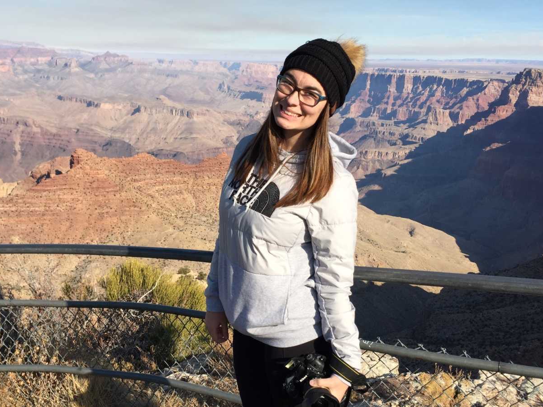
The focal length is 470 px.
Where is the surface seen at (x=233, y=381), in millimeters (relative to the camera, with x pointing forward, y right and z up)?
(3925, -321, -1488)

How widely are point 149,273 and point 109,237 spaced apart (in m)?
28.4

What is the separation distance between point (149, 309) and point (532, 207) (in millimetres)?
86333

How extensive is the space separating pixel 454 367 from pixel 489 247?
61061 mm

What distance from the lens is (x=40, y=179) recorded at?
50838 mm

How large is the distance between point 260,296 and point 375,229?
5243 centimetres

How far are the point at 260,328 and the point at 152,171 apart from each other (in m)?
45.2

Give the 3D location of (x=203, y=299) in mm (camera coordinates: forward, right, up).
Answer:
(10403, -1504, -2123)

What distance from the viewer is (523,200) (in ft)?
265

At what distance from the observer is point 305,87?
1917 mm

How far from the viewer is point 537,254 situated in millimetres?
57617

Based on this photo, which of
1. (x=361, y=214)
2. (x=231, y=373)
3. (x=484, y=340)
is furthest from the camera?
(x=361, y=214)

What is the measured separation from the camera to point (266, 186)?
6.27 ft

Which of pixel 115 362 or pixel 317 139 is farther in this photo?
pixel 115 362

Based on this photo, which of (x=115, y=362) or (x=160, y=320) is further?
(x=160, y=320)

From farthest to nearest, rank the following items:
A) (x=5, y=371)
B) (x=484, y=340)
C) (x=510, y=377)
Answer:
(x=484, y=340) → (x=510, y=377) → (x=5, y=371)

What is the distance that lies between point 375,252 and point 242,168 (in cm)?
4165

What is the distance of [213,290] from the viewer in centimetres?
229

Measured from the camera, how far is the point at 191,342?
6.40 m

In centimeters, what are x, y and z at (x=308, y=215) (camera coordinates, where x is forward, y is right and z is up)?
(179, 14, -5)

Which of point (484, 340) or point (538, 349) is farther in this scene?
point (484, 340)

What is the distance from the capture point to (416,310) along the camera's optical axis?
103 ft

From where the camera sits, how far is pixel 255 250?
6.15 feet
